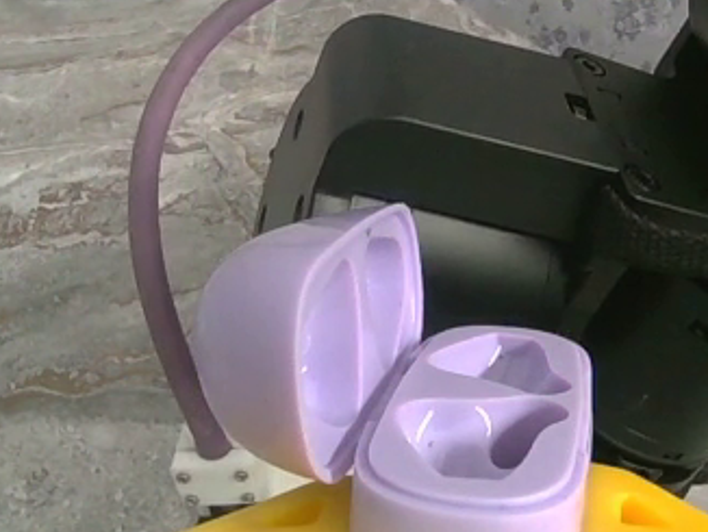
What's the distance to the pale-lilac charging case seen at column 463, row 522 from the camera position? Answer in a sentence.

It's about 6.7cm away.

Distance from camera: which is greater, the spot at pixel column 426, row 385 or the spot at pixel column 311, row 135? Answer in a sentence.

It's the spot at pixel column 311, row 135.

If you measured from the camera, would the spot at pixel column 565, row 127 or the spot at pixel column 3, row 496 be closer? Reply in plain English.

The spot at pixel column 565, row 127, by the look of it.

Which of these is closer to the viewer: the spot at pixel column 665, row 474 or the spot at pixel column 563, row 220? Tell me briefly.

The spot at pixel column 563, row 220, I think.

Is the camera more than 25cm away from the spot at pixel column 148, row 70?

Yep

